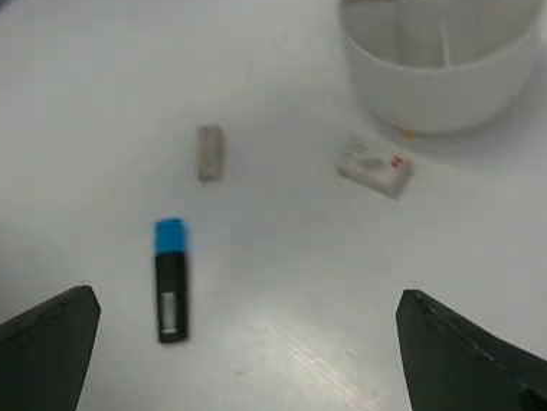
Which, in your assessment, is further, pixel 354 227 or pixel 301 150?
pixel 301 150

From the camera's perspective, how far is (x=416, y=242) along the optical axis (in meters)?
0.430

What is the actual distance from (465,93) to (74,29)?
45.8cm

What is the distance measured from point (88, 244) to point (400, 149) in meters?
0.284

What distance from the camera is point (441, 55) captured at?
0.415 meters

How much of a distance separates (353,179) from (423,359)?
1.143ft

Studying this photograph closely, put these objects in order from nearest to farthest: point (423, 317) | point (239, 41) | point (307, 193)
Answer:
point (423, 317)
point (307, 193)
point (239, 41)

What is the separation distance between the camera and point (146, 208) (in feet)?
1.657

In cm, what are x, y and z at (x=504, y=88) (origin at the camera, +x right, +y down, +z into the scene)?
(16.7, -8.4, 41.4)

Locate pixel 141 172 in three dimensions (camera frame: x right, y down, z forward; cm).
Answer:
(-12.3, -3.1, 52.6)

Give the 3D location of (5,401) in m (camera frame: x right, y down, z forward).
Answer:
(-0.047, 0.035, 0.097)

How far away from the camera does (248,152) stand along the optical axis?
50.9 centimetres

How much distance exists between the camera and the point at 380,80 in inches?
16.53

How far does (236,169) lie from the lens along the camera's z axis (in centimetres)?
50.3

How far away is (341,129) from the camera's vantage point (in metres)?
0.496

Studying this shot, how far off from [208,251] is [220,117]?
0.138 metres

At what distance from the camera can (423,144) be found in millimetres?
469

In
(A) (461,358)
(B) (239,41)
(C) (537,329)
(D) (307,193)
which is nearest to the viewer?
(A) (461,358)

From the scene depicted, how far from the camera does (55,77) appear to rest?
0.619 meters

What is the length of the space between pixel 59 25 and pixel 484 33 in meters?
0.480

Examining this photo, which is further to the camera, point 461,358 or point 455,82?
point 455,82

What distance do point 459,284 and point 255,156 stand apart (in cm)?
20.6

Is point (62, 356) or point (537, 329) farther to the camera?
point (537, 329)
